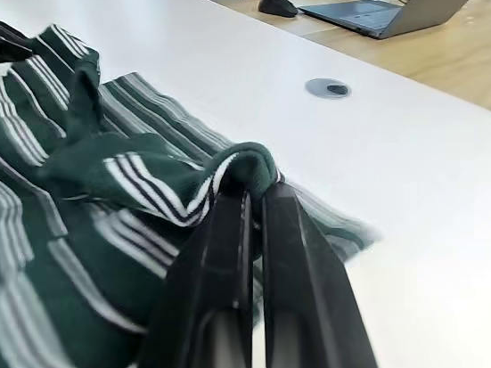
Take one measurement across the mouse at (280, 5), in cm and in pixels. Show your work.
True size ≈ 9.6 cm
Opposite edges: (260, 2), (297, 9)
Size in pixels = √((297 − 260)² + (9 − 2)²) = 38 px
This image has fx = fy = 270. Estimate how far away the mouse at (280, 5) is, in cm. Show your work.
Depth = focal length × true size ÷ size in pixels = 270 × 9.6 ÷ 38 = 68.2 cm
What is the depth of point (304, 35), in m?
0.529
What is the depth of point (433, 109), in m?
0.319
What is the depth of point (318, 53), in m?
0.426
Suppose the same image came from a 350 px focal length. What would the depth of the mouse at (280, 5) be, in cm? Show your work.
Depth = focal length × true size ÷ size in pixels = 350 × 9.6 ÷ 38 = 88.4 cm
